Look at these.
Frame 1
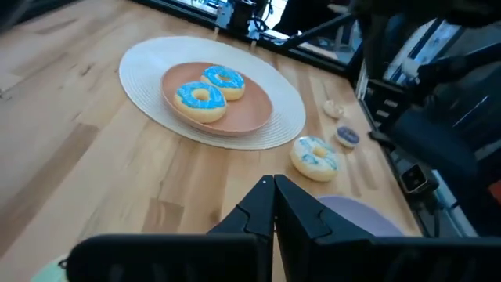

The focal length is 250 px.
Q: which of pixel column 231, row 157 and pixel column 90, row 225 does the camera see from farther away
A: pixel column 231, row 157
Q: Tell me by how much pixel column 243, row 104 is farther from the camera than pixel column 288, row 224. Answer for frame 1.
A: 38.9 centimeters
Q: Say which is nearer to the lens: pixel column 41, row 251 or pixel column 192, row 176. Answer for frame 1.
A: pixel column 41, row 251
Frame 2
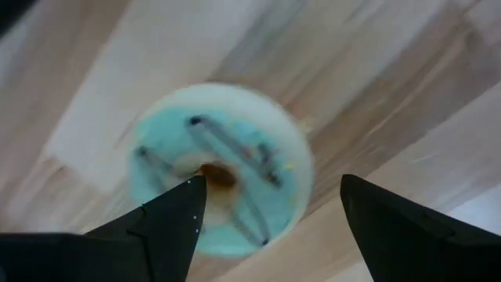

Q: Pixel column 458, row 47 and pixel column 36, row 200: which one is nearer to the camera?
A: pixel column 458, row 47
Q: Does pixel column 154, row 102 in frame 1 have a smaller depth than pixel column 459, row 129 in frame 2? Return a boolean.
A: false
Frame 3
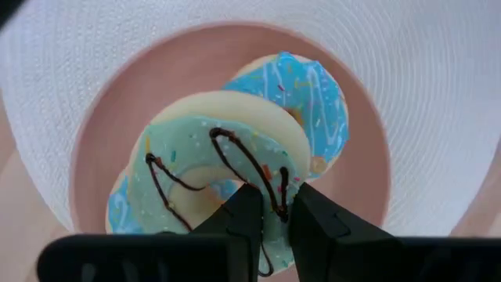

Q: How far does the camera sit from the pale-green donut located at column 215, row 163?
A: 8.7 centimeters
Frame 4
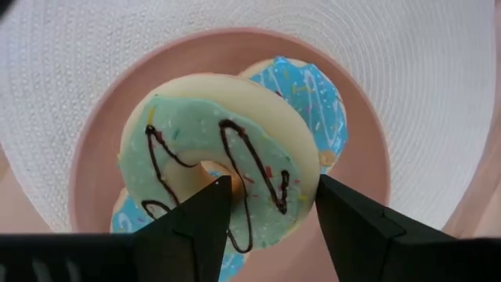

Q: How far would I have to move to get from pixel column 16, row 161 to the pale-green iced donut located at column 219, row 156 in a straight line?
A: 14.2 centimeters
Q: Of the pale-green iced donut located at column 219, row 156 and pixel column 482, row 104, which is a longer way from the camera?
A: pixel column 482, row 104
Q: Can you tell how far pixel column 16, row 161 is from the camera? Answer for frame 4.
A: 14.9 centimeters
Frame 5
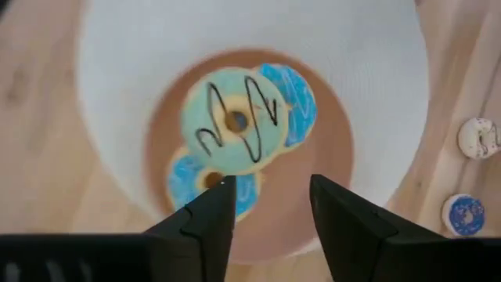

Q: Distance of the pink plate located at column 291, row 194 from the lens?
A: 25.1 centimeters
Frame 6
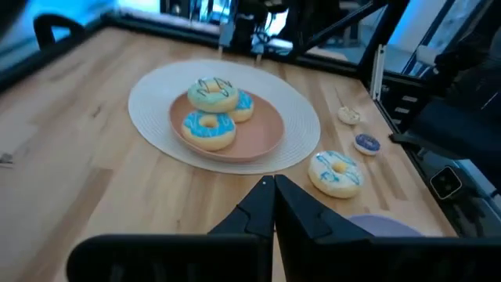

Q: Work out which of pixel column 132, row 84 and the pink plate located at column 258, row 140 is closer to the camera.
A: the pink plate located at column 258, row 140
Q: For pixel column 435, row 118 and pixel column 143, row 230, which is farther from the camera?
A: pixel column 435, row 118
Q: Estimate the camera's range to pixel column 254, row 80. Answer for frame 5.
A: 18.6 centimeters
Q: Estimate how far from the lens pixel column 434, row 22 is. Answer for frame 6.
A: 263.8 centimeters
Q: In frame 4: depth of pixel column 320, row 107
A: 14.7 centimeters
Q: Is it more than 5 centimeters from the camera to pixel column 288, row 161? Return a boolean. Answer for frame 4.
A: true
